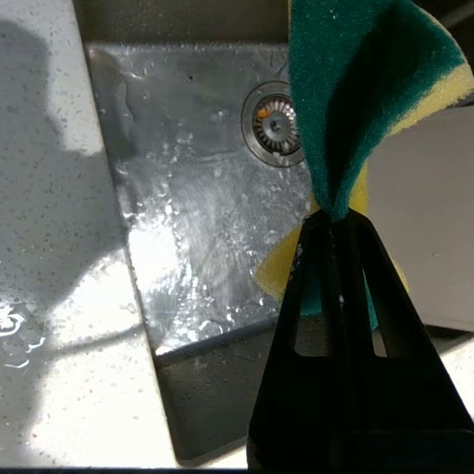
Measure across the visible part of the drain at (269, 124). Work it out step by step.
Physical size ≈ 11.4 cm
Edges: (261, 83), (277, 165)
Apparent size = √((277 − 261)² + (165 − 83)²) = 84 px
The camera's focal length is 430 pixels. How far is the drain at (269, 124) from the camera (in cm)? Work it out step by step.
Distance from the camera = focal length × physical size ÷ apparent size = 430 × 11.4 ÷ 84 = 58.4 cm
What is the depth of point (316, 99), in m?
0.121
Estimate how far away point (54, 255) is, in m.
0.282
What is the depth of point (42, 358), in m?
0.280
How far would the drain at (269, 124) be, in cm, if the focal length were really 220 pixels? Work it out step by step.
Distance from the camera = focal length × physical size ÷ apparent size = 220 × 11.4 ÷ 84 = 29.9 cm
